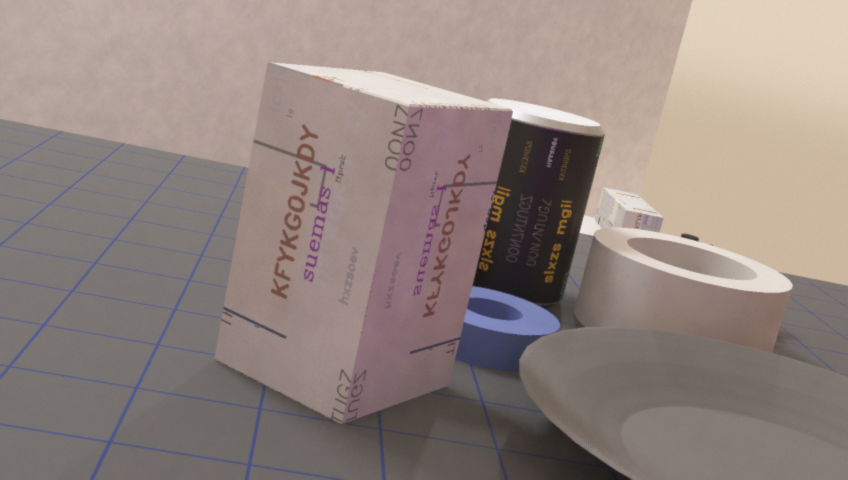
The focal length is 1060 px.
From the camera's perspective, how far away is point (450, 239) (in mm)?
430

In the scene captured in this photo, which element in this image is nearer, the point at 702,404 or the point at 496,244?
the point at 702,404

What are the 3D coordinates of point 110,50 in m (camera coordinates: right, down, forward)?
(-1.155, -0.698, 3.918)

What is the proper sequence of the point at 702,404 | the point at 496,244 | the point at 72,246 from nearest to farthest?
1. the point at 702,404
2. the point at 72,246
3. the point at 496,244

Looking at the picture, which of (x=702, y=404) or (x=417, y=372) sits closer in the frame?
(x=417, y=372)

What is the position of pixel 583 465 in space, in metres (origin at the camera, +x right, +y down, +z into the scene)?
(0.063, 0.089, 0.419)

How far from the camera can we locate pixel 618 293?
583 mm

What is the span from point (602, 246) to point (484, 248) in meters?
0.066

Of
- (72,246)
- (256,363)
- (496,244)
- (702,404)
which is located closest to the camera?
(256,363)

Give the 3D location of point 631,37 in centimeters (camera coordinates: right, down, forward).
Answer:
(111.0, -108.3, 568.8)

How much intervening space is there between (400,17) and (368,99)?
4.407 m

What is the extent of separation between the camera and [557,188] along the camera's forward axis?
23.42 inches

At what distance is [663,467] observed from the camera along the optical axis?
0.423m

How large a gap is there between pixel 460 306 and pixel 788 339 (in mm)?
312

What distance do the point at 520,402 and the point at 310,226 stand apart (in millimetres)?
132

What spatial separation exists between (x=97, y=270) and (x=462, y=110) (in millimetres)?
217

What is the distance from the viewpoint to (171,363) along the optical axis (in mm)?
429

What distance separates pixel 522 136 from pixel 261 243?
21.3 centimetres

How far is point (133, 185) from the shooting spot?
69.8cm

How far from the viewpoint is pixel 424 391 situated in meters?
0.452

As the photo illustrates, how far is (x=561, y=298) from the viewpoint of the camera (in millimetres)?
632

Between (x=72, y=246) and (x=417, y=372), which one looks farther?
(x=72, y=246)

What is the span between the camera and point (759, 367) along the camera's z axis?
53.4cm
